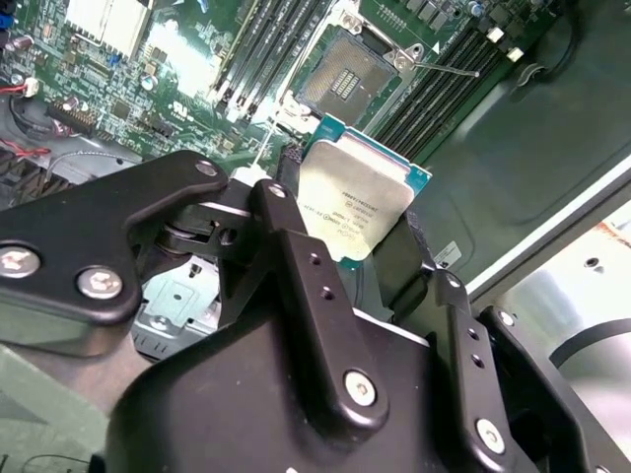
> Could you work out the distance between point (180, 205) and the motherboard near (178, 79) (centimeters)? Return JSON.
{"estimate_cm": 22.8}
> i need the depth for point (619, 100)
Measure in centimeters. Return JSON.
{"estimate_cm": 18.9}
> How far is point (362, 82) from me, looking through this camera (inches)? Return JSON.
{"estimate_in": 11.1}
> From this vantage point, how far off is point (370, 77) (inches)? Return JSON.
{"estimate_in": 11.0}
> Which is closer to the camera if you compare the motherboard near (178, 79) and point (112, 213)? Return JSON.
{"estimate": "point (112, 213)"}
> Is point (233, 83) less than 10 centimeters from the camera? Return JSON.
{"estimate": false}
